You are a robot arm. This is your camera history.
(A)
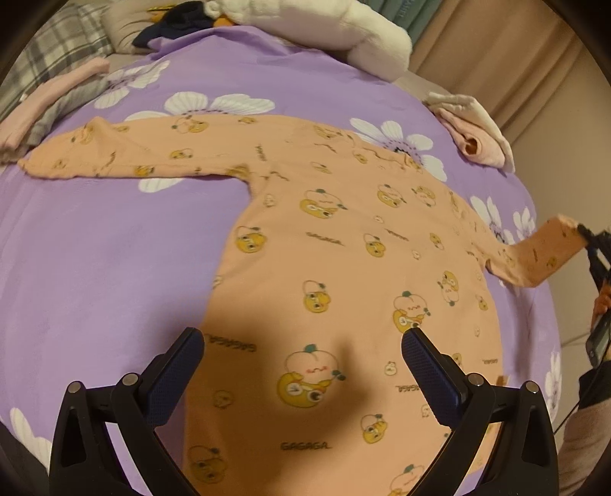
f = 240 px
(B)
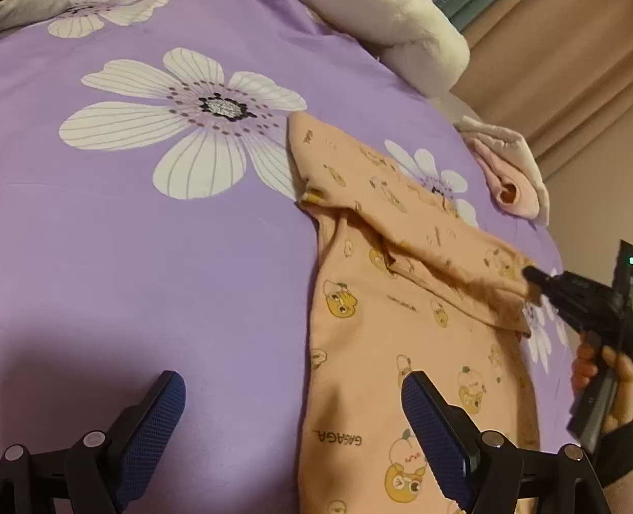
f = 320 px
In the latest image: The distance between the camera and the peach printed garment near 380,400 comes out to 162 millimetres.
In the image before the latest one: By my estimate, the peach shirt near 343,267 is 198 millimetres from the camera.
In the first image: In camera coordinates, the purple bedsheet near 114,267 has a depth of 136 millimetres.
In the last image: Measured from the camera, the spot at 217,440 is 107 millimetres away.
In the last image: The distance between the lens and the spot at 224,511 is 89 millimetres.
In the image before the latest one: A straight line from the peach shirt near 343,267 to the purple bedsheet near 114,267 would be 188 millimetres long.
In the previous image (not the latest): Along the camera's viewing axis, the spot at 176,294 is 146 millimetres out.
